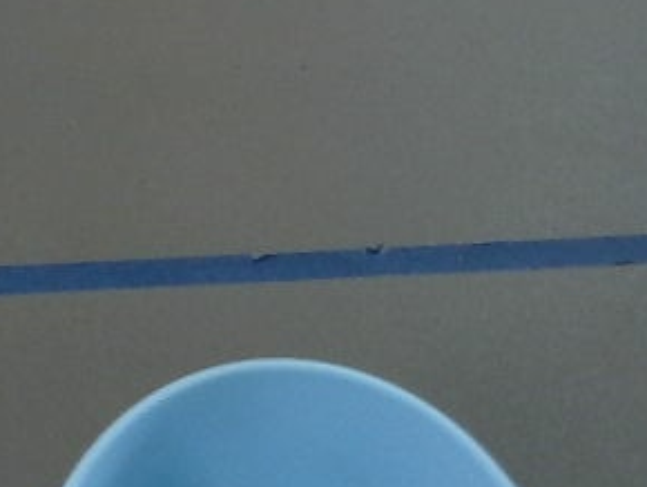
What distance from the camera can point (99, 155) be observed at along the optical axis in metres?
0.29

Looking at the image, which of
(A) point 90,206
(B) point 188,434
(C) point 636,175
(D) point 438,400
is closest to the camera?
(B) point 188,434

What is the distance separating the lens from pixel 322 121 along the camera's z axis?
0.31 m

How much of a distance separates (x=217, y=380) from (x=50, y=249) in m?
0.12

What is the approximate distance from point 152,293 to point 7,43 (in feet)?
0.38

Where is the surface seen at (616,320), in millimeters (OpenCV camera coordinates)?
(73, 19, 273)

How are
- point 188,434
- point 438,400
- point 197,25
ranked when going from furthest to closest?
1. point 197,25
2. point 438,400
3. point 188,434

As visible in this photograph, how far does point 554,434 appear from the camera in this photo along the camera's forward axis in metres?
0.25

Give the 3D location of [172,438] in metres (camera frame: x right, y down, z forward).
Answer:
(-0.023, 0.030, 0.161)

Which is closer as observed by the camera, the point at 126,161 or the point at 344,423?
the point at 344,423

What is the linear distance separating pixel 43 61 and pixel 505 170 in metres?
0.15

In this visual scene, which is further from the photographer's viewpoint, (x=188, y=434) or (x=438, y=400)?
(x=438, y=400)

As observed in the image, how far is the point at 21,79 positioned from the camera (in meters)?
0.31

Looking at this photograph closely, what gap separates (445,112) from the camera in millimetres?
321

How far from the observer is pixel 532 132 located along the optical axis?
0.32m

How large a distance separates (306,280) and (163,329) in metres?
0.04

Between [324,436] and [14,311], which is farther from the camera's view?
[14,311]

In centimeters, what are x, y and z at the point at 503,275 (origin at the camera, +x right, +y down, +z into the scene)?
(4.6, 0.8, 27.9)

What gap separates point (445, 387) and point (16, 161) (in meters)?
0.14

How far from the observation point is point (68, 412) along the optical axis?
0.24 meters

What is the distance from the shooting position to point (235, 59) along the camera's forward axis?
33.0 centimetres

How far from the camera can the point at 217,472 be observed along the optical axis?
0.17m

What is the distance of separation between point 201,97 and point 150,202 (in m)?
0.05
